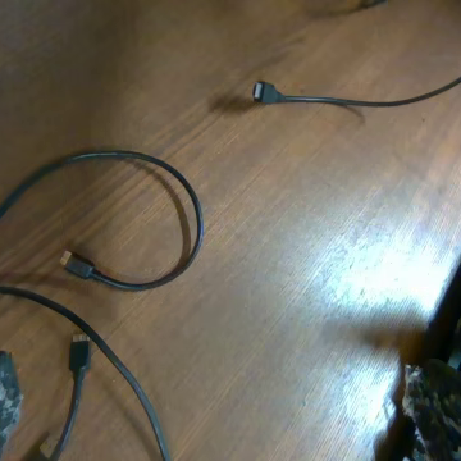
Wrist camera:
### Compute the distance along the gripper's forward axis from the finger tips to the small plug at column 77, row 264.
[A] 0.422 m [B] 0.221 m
[B]

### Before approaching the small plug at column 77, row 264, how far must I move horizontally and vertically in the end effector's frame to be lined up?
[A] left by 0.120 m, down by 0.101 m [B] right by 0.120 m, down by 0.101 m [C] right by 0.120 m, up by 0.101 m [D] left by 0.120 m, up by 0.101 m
[A]

